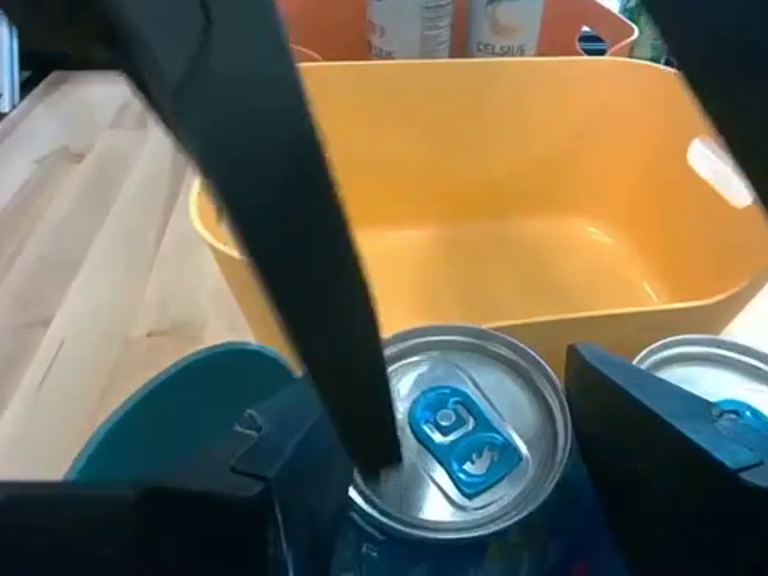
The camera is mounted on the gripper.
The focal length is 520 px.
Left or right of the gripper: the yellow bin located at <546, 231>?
Right.
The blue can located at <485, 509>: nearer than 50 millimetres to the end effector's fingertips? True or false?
True.
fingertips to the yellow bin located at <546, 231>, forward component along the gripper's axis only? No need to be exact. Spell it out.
Two hundred seventy-four millimetres.
